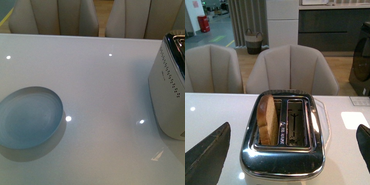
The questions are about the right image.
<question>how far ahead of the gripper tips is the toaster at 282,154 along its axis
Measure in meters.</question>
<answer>It's 0.101 m.</answer>
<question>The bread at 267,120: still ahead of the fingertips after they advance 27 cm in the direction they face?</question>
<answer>no</answer>
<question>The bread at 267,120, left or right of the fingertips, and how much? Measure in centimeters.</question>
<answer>Roughly 3.4 cm to the left.</answer>
